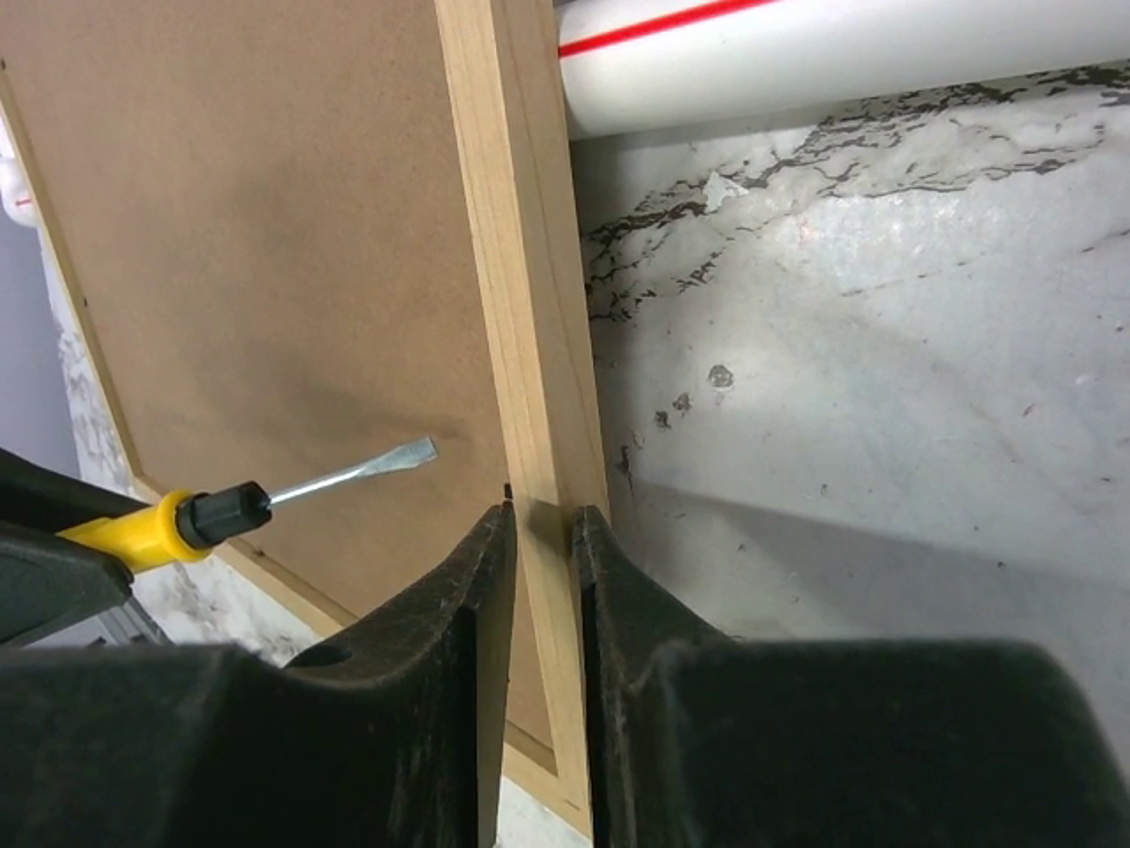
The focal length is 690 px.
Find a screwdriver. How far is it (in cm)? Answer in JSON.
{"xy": [186, 525], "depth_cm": 17.0}
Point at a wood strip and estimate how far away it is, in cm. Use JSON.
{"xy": [500, 43], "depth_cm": 11.8}
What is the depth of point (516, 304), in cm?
13.5
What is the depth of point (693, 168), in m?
0.143
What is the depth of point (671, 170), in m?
0.146
